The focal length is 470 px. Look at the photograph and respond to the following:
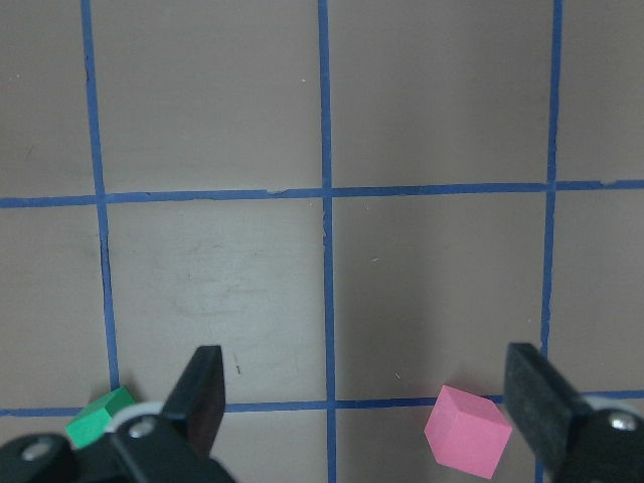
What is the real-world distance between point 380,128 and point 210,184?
187 mm

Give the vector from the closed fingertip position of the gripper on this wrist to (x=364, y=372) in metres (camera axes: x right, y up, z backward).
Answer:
(0.027, -0.109, -0.364)

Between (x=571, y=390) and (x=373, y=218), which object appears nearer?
(x=571, y=390)

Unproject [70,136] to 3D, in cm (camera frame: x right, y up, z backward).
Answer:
(-26.9, 10.7, -48.6)

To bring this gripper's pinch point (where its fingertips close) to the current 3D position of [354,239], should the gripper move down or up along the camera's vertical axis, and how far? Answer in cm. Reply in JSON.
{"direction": "up", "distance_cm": 3.9}

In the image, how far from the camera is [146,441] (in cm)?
9.5

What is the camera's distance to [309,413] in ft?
1.733

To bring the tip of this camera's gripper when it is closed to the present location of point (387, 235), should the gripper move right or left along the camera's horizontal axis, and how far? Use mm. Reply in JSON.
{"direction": "right", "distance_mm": 50}

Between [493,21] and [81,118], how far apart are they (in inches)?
17.10

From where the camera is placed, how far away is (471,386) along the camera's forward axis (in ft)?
1.730

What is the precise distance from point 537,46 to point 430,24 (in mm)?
114

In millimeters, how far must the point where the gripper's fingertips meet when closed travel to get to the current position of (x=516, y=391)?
49

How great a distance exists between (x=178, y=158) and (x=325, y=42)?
192mm

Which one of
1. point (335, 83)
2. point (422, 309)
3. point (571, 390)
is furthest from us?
point (422, 309)

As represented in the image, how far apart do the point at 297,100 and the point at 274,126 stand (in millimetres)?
36

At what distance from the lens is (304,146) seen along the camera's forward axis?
0.491 m

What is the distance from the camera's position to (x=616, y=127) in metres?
0.495

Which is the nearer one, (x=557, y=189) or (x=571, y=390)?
(x=571, y=390)

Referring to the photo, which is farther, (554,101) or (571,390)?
(554,101)

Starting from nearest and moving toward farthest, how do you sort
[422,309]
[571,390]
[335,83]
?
[571,390] → [335,83] → [422,309]

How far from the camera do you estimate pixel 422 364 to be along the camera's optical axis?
523 mm

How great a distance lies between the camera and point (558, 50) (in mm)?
484

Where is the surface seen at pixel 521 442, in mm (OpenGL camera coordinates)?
(219, -231, -536)

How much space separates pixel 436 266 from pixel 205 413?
41.3 centimetres

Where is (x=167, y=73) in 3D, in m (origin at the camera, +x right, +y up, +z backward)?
(-0.166, 0.170, -0.480)

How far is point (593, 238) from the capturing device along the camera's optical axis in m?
0.509

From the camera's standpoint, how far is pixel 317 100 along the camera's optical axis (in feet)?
1.593
